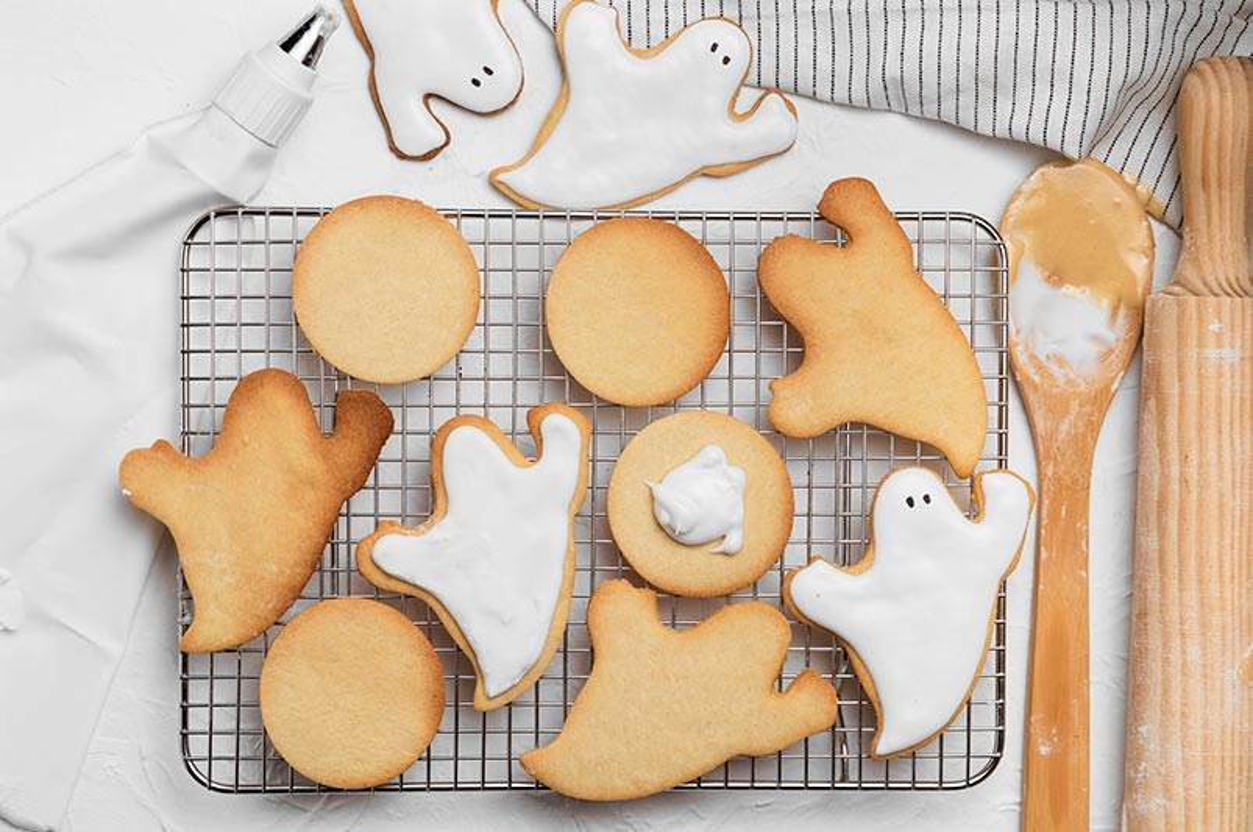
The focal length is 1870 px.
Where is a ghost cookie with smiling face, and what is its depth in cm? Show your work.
Pixel: (918, 600)
Endpoints: (871, 753), (980, 475)
Size in pixels = sqrt((980 - 871)^2 + (753 - 475)^2) = 299 px
Physical size: about 11.7 cm
Distance = focal length * physical size / size in pixels = 1870 * 11.7 / 299 = 73.2 cm
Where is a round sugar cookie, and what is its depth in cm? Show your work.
Pixel: (386, 289)
Endpoints: (312, 228), (459, 348)
Size in pixels = sqrt((459 - 312)^2 + (348 - 228)^2) = 190 px
Physical size: about 7.4 cm
Distance = focal length * physical size / size in pixels = 1870 * 7.4 / 190 = 72.8 cm
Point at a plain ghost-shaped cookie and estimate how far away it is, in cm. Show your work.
Pixel: (677, 700)
Endpoints: (521, 756), (818, 675)
Size in pixels = sqrt((818 - 521)^2 + (756 - 675)^2) = 308 px
Physical size: about 12.0 cm
Distance = focal length * physical size / size in pixels = 1870 * 12.0 / 308 = 72.9 cm
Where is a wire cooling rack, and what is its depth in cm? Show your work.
Pixel: (504, 395)
Endpoints: (186, 451), (966, 501)
Size in pixels = sqrt((966 - 186)^2 + (501 - 451)^2) = 782 px
Physical size: about 31.8 cm
Distance = focal length * physical size / size in pixels = 1870 * 31.8 / 782 = 76.0 cm
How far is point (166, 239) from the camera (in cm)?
75.1
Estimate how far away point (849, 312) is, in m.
0.74
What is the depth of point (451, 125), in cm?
76.5
